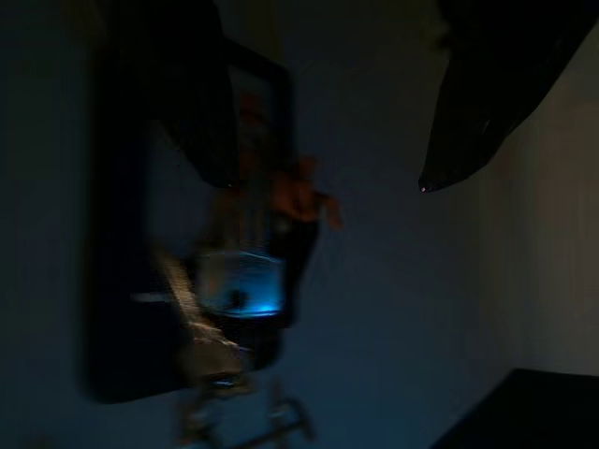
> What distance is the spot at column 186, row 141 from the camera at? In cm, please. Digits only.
8.3
